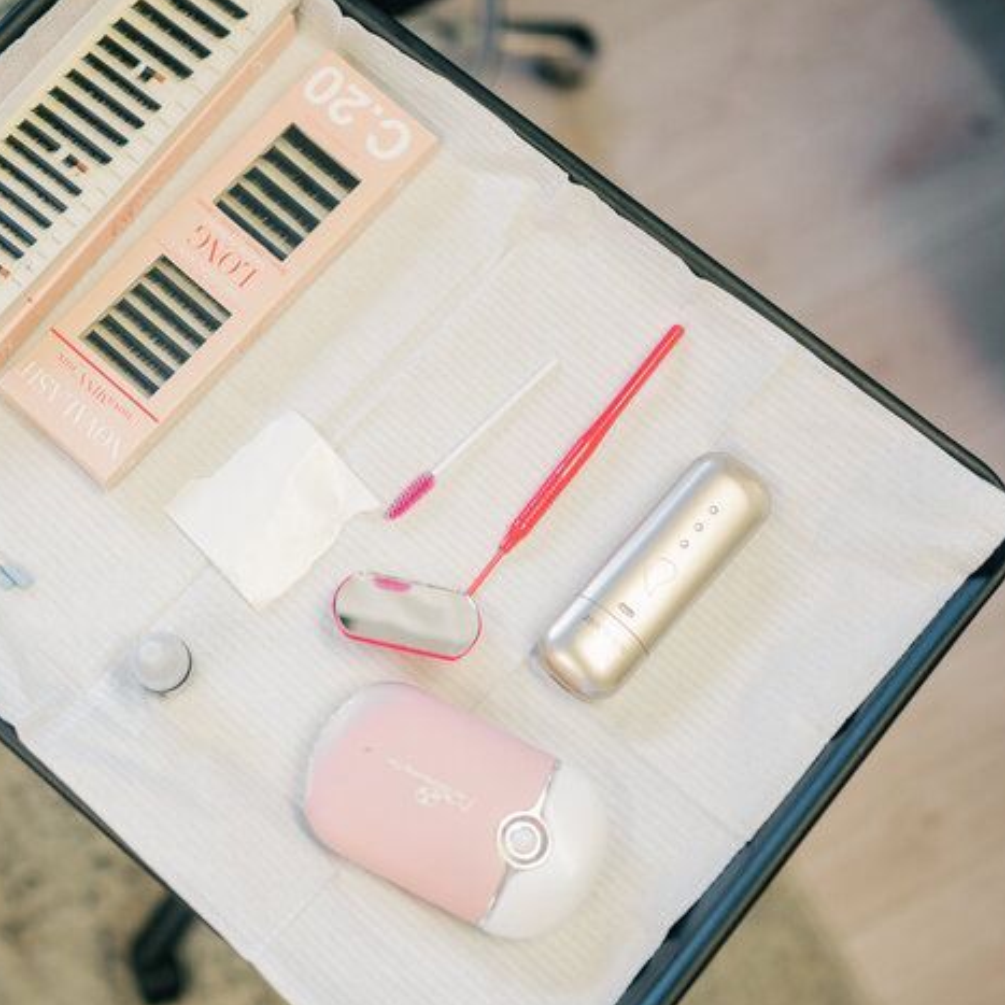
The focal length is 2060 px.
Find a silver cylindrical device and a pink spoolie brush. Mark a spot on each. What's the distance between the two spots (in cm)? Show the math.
Silver cylindrical device: at (655, 575), depth: about 76.8 cm
Pink spoolie brush: at (461, 448), depth: about 80.0 cm
Difference in the image plane: about 8.5 cm
Depth difference = 80.0 - 76.8 = 3.2 cm
Distance = sqrt(difference in the image plane^2 + depth difference^2) = sqrt(8.5^2 + 3.2^2) = 9.1 cm
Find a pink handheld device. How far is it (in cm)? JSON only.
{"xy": [455, 810], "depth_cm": 74.1}
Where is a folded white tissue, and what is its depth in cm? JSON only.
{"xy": [272, 508], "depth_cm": 79.7}
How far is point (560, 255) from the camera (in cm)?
80.7
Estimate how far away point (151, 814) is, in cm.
77.8
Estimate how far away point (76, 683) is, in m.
0.792
